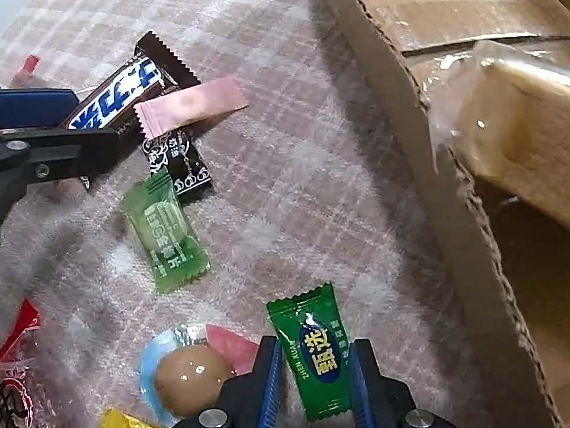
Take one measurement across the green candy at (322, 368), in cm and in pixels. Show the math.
Physical size ≈ 4.6 cm
Opposite edges: (298, 295), (338, 413)
Apparent size = √((338 - 298)² + (413 - 295)²) = 125 px
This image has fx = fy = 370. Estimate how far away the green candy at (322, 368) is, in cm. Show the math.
Depth = focal length · physical size / apparent size = 370 · 4.6 / 125 = 13.6 cm
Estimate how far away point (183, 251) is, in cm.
13.9
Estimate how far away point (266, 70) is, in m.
0.16
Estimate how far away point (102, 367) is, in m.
0.13
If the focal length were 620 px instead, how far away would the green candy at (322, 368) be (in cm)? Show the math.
Depth = focal length · physical size / apparent size = 620 · 4.6 / 125 = 22.8 cm
